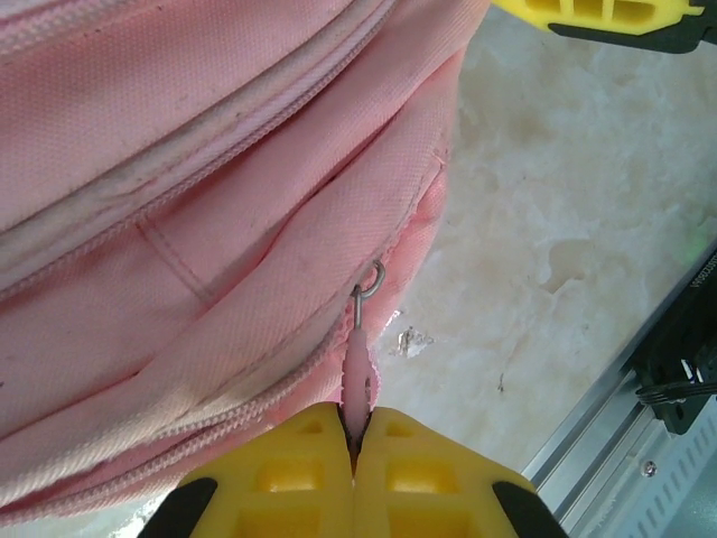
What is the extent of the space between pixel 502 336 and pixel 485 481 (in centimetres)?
18.0

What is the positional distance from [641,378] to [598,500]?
8.1 cm

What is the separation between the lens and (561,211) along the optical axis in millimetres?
251

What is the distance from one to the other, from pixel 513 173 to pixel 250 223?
0.170 meters

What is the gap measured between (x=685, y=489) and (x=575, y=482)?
116 millimetres

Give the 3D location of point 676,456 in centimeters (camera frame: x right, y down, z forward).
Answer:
(22.5, 12.7, 30.2)

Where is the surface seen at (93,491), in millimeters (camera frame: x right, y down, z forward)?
(-65, 55, 111)

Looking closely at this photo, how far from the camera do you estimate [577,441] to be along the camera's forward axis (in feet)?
0.851

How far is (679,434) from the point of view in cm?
29.2

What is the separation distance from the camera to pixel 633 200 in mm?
280

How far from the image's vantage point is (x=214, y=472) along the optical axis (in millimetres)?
64

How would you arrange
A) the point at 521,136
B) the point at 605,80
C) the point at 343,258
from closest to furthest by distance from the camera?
the point at 343,258
the point at 521,136
the point at 605,80

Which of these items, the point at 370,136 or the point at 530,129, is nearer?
the point at 370,136

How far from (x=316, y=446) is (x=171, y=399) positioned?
49 mm

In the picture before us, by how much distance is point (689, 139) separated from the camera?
307mm

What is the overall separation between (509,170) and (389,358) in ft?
0.389

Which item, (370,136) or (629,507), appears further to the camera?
(629,507)

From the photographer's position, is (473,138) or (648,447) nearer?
(473,138)

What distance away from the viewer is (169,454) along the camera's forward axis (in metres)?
0.117

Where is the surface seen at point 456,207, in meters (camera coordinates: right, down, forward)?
(0.052, -0.032, 0.218)

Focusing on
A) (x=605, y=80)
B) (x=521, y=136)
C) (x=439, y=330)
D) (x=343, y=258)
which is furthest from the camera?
(x=605, y=80)

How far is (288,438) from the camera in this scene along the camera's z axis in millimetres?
74

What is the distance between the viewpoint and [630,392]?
281mm
